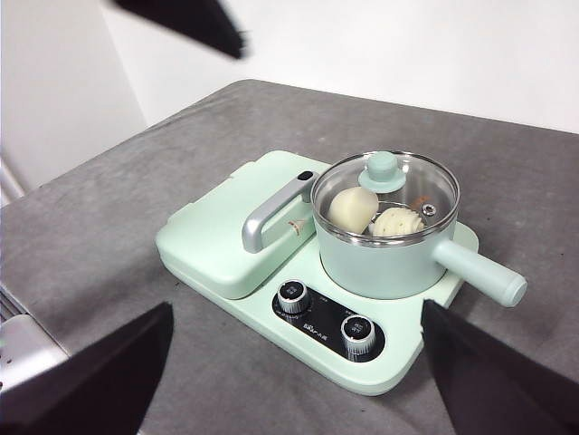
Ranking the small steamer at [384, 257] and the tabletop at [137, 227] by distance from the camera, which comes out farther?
The tabletop
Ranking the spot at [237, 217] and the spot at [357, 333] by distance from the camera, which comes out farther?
The spot at [237, 217]
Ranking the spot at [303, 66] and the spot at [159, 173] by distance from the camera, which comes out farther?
The spot at [303, 66]
